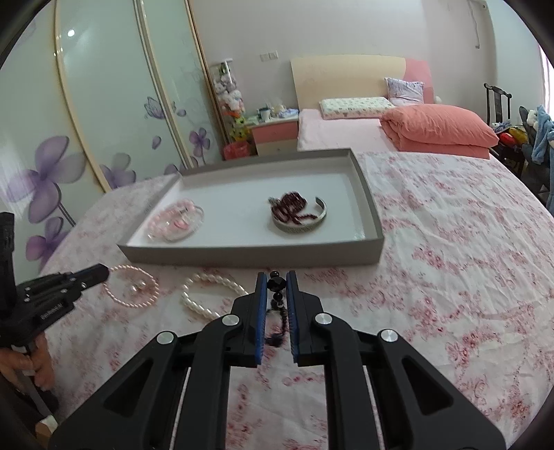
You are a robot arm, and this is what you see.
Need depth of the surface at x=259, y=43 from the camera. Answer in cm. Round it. 159
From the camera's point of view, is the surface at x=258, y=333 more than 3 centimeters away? yes
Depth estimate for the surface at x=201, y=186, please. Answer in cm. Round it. 39
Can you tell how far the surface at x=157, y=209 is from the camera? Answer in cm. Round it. 33
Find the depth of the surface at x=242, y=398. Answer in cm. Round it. 12
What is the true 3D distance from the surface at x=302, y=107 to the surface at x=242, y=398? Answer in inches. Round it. 90
